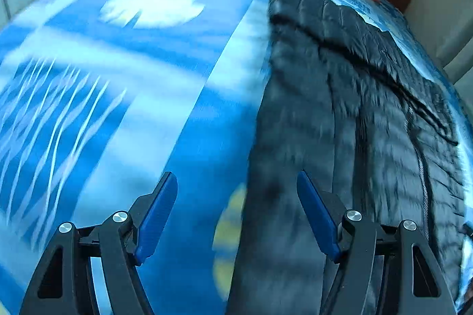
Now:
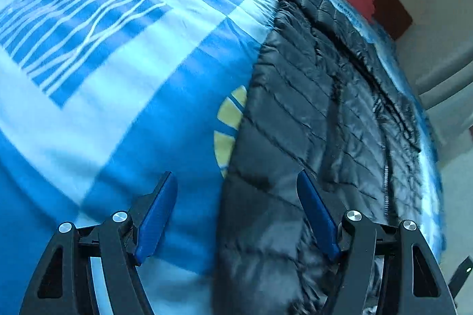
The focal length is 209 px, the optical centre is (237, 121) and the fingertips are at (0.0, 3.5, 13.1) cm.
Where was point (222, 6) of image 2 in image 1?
[199, 66]
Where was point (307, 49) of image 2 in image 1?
[318, 91]
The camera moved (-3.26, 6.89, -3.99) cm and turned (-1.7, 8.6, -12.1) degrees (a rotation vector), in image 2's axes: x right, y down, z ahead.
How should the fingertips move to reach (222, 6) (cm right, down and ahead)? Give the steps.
Same point in image 1: (199, 66)
Lens distortion: significant, but it mostly cancels in the depth
Corrected for the turn = (199, 66) rotated by (1.7, -8.6, 12.1) degrees = (179, 47)
Parallax in x = 179 − 222 = -43 px
Pixels from centre = 179 − 237 = -58 px
Depth = (focal length × move right − pixels from centre × move ahead) / parallax = (209 × (-3.26) − (-58) × (-3.99)) / (-43) = (-681.34 − 231.42) / (-43) = -912.76 / (-43) = 21.2 cm
Right of the camera ≈ -1.6 cm
Down from the camera ≈ -13.2 cm
Offset = (right, down, depth) − fingertips = (-1.6, -13.2, 21.2) − (0.0, 3.5, 13.1) = (-1.6, -16.7, 8.1) cm
Is that point where the fingertips would close? no
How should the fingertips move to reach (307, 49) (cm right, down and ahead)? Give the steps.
Same point in image 1: (318, 91)
Lens distortion: too large to triangulate
Depth by eye ≈ 23.6 cm
Right of the camera ≈ 8.7 cm
Down from the camera ≈ -8.9 cm
Offset = (right, down, depth) − fingertips = (8.7, -8.9, 23.6) − (0.0, 3.5, 13.1) = (8.7, -12.4, 10.5) cm
Is that point where the fingertips would close? no
